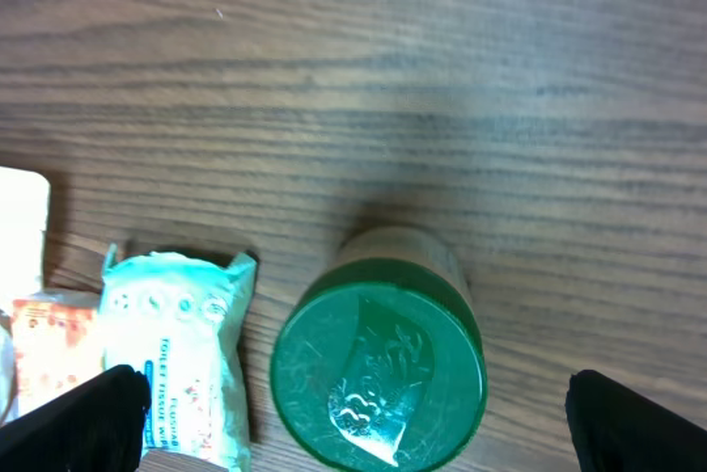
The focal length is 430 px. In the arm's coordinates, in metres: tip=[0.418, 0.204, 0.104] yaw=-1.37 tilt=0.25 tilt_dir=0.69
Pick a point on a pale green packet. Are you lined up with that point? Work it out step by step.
Pale green packet: at (176, 300)
Where the gripper would land: (377, 334)
Offset right in the image ≈ -0.101 m
Offset up in the image ≈ -0.018 m, after correcting for the viewing angle (in raw pixels, the point is above the landing spot)
Image right, in the arm's axes = (cos(yaw), sin(yaw)) = (cos(-1.37), sin(-1.37)) = (0.199, -0.980)
Image up, in the arm's axes = (-sin(yaw), cos(yaw)) = (0.980, 0.199)
Move = offset right × image right + offset up × image up = -0.101 × (0.199, -0.980) + (-0.018) × (0.980, 0.199) = (-0.038, 0.095) m
New position = tip + move = (0.418, 0.204) + (-0.038, 0.095) = (0.380, 0.299) m
Distance to move = √((-0.038)² + 0.095²) = 0.102 m
Lined up (within 0.02 m)? 0.102 ≥ 0.02, so no
